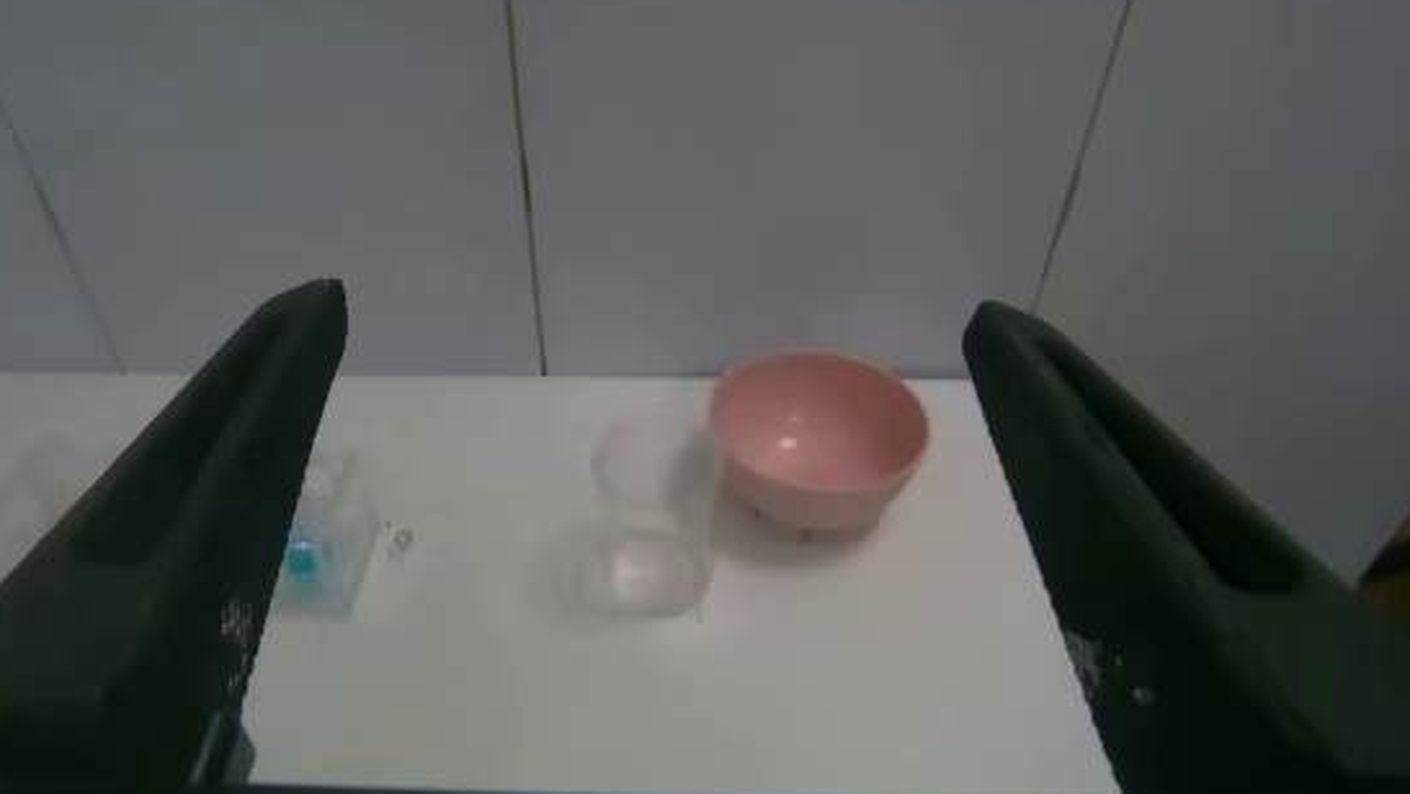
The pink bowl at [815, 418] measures 139 millimeters across.
